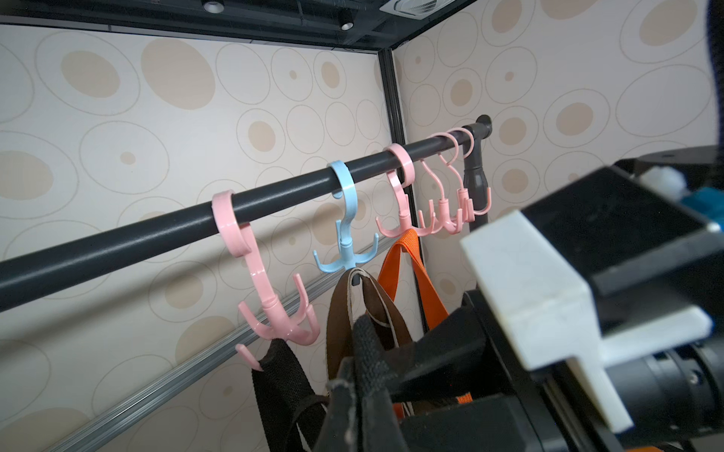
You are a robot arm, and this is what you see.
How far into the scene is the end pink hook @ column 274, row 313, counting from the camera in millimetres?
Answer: 178
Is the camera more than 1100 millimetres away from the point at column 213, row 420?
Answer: No.
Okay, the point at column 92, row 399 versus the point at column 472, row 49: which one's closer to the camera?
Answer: point at column 92, row 399
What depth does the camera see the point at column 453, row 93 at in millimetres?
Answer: 657
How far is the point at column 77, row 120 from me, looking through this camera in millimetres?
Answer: 355
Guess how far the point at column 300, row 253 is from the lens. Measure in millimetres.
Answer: 612
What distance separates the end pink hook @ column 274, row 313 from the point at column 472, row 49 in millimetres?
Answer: 693
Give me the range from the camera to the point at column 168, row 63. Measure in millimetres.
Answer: 418
